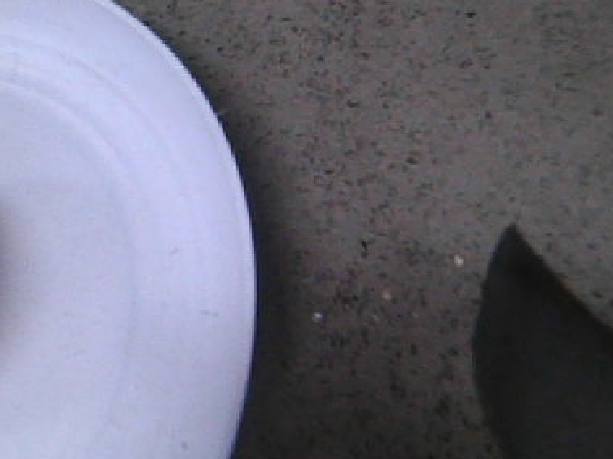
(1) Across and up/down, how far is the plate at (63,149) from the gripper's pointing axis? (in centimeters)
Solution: Left: 4.7 cm, then down: 2.7 cm.
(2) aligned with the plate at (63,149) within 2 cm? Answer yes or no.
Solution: No.
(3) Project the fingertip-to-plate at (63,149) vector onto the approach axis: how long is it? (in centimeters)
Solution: 13.3 cm.
